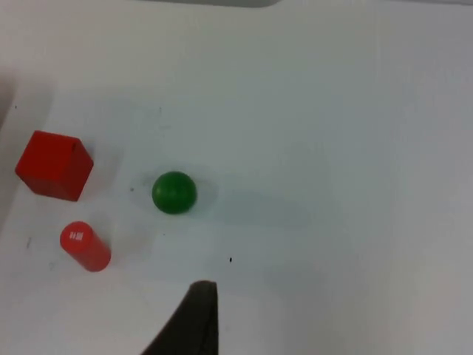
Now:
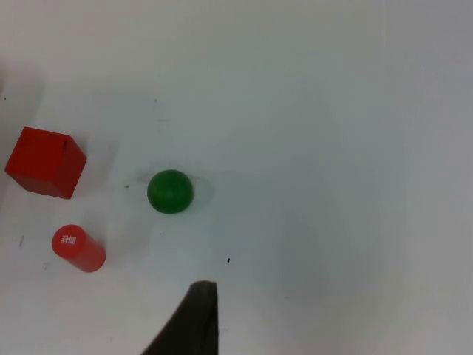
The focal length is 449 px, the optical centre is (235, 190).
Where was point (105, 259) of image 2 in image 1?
[110, 258]
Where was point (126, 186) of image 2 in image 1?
[131, 189]
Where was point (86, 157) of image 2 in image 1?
[93, 162]
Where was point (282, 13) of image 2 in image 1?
[283, 27]
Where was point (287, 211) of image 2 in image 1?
[287, 213]
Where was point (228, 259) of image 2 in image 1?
[230, 259]
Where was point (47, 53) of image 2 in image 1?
[57, 64]
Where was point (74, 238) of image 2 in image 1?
[81, 234]
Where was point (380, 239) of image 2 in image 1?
[379, 240]
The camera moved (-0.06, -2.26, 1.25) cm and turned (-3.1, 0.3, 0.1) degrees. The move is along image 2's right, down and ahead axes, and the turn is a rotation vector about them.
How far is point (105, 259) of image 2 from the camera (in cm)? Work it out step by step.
Match in image 1: (110, 258)
Lens distortion: small
With the camera's turn undone = (110, 258) rotated by (3.1, -0.3, -0.1) degrees = (108, 234)
Disparity in y = 234 - 259 = -25 px
Pixels from centre = 234 - 190 = 44 px
Depth = (focal length × move down - pixels from centre × move ahead) / disparity = (449 × (-2.26) - 44 × 1.25) / (-25) = (-1014.74 - 55) / (-25) = -1069.74 / (-25) = 42.8 cm
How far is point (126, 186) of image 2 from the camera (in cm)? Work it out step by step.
Match in image 1: (131, 189)
Lens distortion: small
With the camera's turn undone = (131, 189) rotated by (3.1, -0.3, -0.1) degrees = (128, 165)
Disparity in y = 165 - 186 = -21 px
Pixels from centre = 165 - 190 = -25 px
Depth = (focal length × move down - pixels from centre × move ahead) / disparity = (449 × (-2.26) - (-25) × 1.25) / (-21) = (-1014.74 - (-31.25)) / (-21) = -983.49 / (-21) = 46.8 cm
